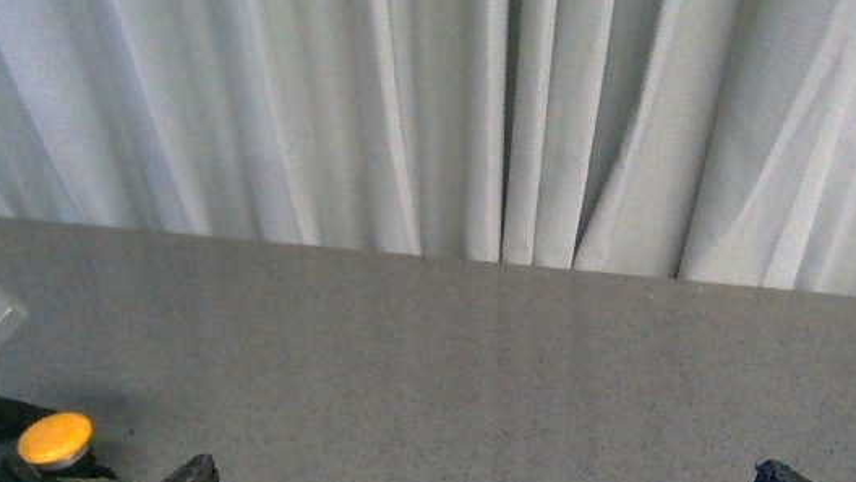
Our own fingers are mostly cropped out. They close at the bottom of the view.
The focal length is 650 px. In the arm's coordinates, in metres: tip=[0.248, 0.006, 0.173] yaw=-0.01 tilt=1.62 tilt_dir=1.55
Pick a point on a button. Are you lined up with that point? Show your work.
Button: at (54, 440)
Going straight down, the gripper lands: below the image
Error right in the image ≈ -0.221 m
Error up in the image ≈ 0.208 m
Image right, in the arm's axes = (cos(yaw), sin(yaw)) = (cos(-0.01), sin(-0.01)) = (1.000, -0.010)
Image up, in the arm's axes = (-sin(yaw), cos(yaw)) = (0.010, 1.000)
Move = error right × image right + error up × image up = -0.221 × (1.000, -0.010) + 0.208 × (0.010, 1.000) = (-0.219, 0.210) m
Goal = tip + move = (0.248, 0.006) + (-0.219, 0.210) = (0.029, 0.216) m
Length of the move = √((-0.219)² + 0.210²) = 0.303 m
Lined up (within 0.02 m)? 0.303 ≥ 0.02, so no
